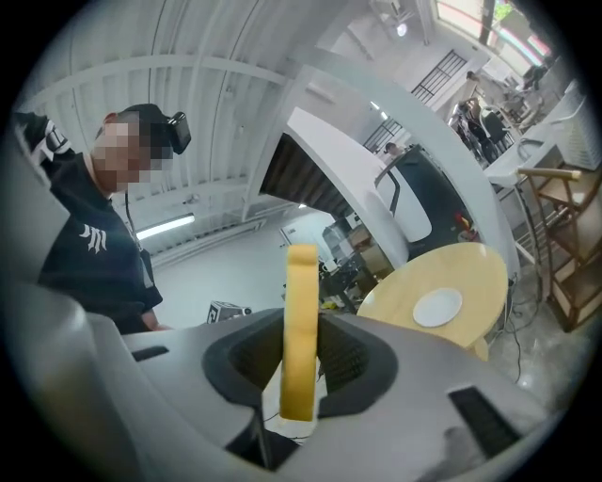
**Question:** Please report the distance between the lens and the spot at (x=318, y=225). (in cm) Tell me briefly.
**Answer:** The distance between the lens and the spot at (x=318, y=225) is 472.5 centimeters.

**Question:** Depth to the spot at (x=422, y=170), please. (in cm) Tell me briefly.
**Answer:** The spot at (x=422, y=170) lies at roughly 92.9 centimeters from the camera.

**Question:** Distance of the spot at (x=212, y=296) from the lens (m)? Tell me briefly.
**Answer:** From the lens, the spot at (x=212, y=296) is about 2.472 meters away.

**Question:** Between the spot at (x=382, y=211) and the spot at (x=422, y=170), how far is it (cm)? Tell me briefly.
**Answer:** The real-world distance between the spot at (x=422, y=170) and the spot at (x=382, y=211) is approximately 61.6 centimeters.

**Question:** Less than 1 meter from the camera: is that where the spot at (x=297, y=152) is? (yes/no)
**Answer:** No.

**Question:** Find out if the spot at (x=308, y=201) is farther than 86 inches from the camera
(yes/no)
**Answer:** Yes.

